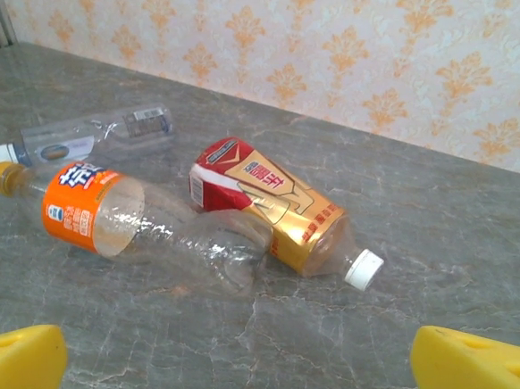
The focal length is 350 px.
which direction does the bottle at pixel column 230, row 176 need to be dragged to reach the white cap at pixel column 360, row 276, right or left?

right

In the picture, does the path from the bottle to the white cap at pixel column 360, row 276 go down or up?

down

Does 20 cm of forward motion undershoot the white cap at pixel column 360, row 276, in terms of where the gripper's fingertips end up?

no

